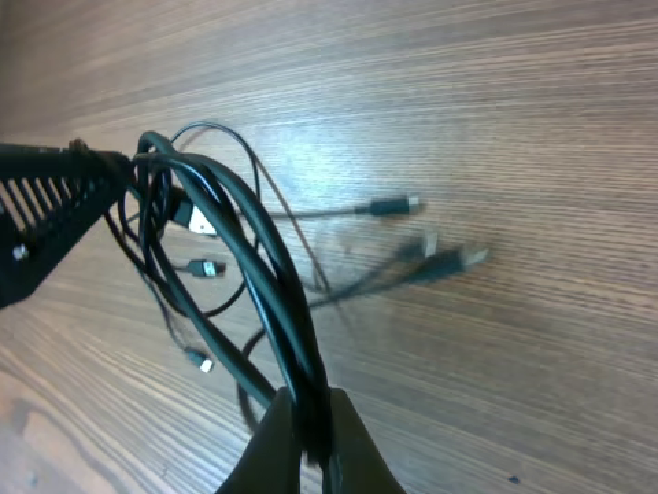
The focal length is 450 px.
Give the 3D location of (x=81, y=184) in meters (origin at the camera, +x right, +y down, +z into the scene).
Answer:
(-0.114, -0.029, 0.200)

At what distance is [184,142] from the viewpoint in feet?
1.36

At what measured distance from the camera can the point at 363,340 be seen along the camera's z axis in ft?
0.96

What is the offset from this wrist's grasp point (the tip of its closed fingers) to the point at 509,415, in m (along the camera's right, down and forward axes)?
(0.100, 0.056, 0.147)

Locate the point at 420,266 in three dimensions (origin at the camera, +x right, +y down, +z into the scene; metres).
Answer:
(0.057, 0.012, 0.279)

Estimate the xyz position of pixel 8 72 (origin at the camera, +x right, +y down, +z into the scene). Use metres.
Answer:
(-0.492, -0.269, 0.662)

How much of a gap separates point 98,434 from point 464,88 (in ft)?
1.48

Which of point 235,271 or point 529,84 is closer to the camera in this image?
point 529,84

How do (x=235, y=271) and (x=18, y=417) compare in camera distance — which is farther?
(x=18, y=417)

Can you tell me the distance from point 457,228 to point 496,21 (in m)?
0.13

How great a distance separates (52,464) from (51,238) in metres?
0.41

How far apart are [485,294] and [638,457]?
0.10 metres

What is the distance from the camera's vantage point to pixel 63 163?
19.0 cm

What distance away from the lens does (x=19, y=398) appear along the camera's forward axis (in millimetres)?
526

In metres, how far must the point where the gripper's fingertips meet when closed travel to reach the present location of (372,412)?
0.20

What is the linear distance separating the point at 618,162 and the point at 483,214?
0.233 ft

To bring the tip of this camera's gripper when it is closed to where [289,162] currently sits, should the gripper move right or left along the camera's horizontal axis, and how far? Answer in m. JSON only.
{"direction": "left", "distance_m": 0.027}

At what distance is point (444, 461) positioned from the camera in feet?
0.84

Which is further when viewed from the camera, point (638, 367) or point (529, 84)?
point (529, 84)

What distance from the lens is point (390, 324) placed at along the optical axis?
0.934 ft

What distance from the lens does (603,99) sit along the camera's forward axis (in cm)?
23.7

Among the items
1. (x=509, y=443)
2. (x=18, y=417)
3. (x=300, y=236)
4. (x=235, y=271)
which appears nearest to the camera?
(x=509, y=443)

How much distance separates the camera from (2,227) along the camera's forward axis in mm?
173

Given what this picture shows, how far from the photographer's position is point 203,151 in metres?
0.40

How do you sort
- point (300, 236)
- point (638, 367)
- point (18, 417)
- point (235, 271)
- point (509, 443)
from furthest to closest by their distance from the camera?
point (18, 417) → point (235, 271) → point (300, 236) → point (509, 443) → point (638, 367)

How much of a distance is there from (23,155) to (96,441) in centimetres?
36.1

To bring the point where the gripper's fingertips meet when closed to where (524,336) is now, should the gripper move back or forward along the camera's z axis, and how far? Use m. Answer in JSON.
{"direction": "forward", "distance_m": 0.148}
